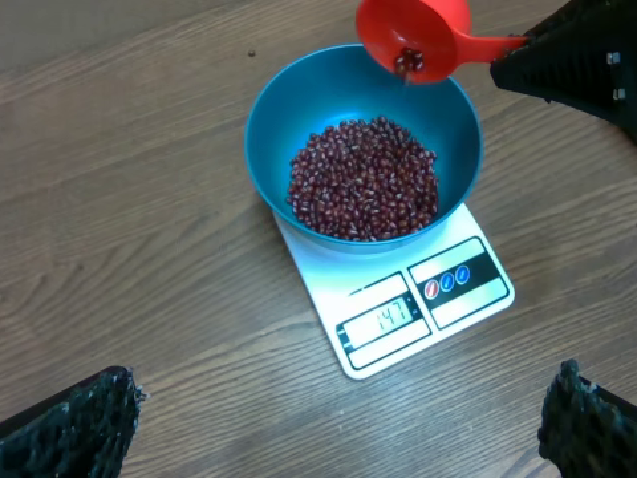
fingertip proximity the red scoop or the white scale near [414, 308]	red scoop
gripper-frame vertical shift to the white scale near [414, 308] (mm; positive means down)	127
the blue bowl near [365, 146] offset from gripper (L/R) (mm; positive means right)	15
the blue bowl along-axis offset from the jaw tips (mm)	291
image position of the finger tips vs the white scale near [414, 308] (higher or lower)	lower
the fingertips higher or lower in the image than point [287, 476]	higher
